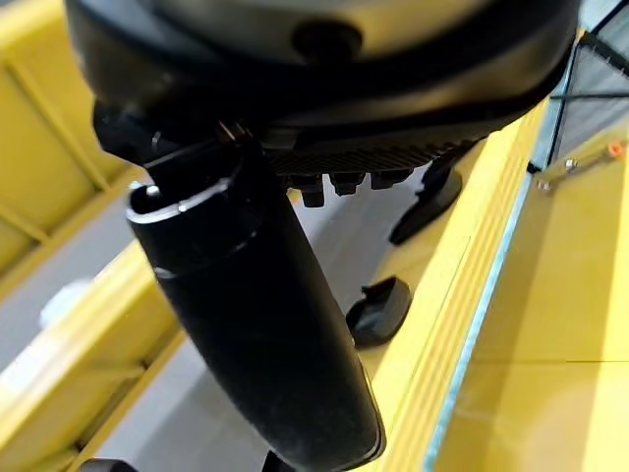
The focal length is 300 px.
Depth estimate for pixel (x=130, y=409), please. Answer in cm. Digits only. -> 62.1
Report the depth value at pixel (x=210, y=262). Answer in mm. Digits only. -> 62
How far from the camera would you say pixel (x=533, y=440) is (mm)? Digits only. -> 579
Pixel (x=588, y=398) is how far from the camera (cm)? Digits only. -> 53.7
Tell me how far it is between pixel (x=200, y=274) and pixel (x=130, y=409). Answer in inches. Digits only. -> 29.4
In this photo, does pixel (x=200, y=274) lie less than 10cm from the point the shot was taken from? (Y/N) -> Y
